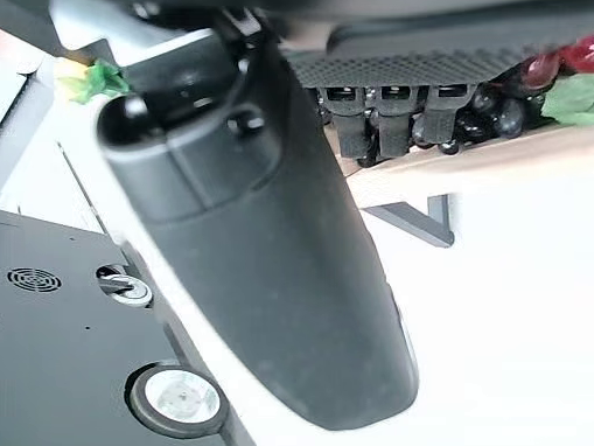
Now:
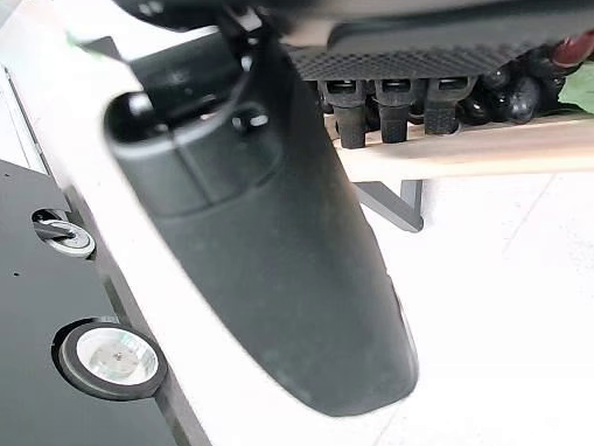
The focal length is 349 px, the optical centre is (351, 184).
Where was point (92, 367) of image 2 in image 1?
[161, 408]
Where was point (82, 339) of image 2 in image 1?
[149, 382]
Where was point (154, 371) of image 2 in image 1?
[217, 409]
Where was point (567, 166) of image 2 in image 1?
[544, 171]
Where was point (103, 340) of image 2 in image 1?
[168, 382]
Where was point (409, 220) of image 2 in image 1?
[439, 235]
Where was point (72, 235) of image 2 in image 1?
[132, 287]
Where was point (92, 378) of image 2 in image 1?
[162, 418]
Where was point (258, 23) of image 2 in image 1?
on the gripper
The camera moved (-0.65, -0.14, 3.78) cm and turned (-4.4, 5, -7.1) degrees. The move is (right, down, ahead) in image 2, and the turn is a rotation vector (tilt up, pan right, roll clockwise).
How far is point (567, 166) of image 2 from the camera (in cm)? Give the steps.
Same point in image 1: (544, 171)
Lens distortion: small
With the camera's turn undone = (544, 171) rotated by (4.4, -5, 7.1) degrees = (508, 166)
Shift in x = 508 − 567 = -59 px
Pixels from centre = 508 − 351 = 157 px
Depth = (focal length × move right − pixels from centre × move ahead) ÷ shift = (349 × (-0.65) − 157 × 3.78) ÷ (-59) = (-226.85 − 593.46) ÷ (-59) = -820.31 ÷ (-59) = 13.9 cm
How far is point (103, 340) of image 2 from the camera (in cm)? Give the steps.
Same point in image 1: (168, 382)
Lens distortion: small
With the camera's turn undone = (168, 382) rotated by (4.4, -5, 7.1) degrees = (113, 332)
Shift in x = 113 − 103 = 10 px
Pixels from centre = 113 − 351 = -238 px
Depth = (focal length × move right − pixels from centre × move ahead) ÷ shift = (349 × (-0.65) − (-238) × 3.78) ÷ 10 = (-226.85 − (-899.64)) ÷ 10 = 672.79 ÷ 10 = 67.3 cm
